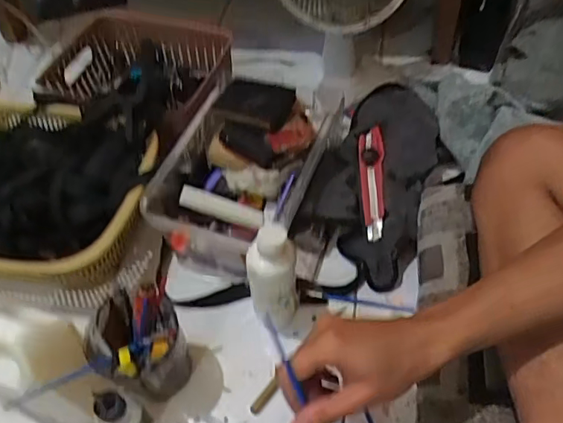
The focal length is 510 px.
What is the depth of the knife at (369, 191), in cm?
65.1
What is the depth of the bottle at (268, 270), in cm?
51.7
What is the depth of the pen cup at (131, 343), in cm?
50.4
